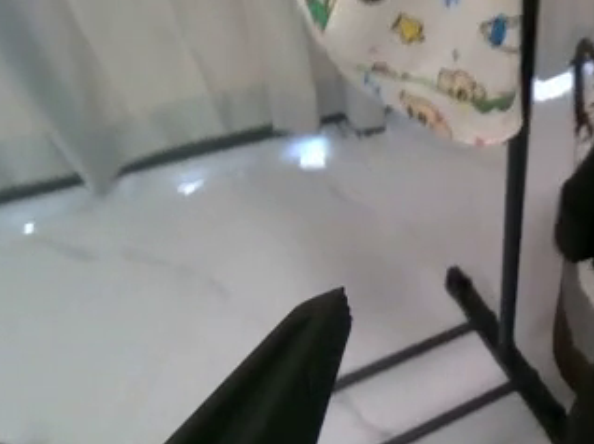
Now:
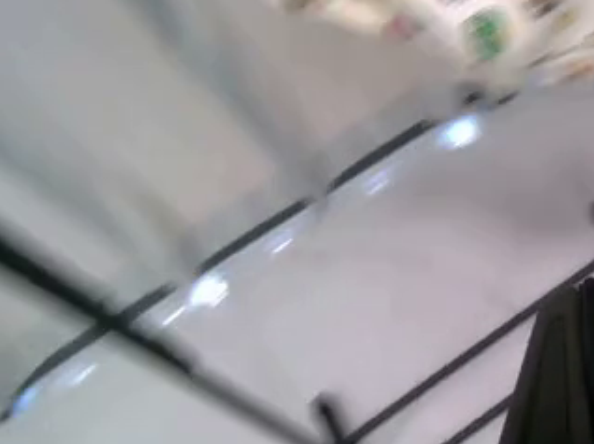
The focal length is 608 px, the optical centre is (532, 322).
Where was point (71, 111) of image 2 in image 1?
out of view
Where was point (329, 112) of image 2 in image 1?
[145, 80]
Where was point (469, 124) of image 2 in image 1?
[323, 147]
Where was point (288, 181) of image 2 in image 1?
[55, 148]
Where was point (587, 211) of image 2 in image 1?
[439, 281]
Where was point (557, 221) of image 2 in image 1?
[402, 286]
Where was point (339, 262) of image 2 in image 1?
[102, 266]
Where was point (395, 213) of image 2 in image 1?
[200, 224]
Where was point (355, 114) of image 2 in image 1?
[181, 93]
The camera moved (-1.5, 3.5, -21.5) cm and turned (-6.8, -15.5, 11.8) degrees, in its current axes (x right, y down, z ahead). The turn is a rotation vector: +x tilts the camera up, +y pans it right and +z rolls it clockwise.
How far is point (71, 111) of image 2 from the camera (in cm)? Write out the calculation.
In image 1: out of view, so can't triangulate
Estimated depth ≈ 120.4 cm
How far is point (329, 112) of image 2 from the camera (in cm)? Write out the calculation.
In image 1: (145, 80)
Lens distortion: too large to triangulate
Estimated depth ≈ 150.2 cm
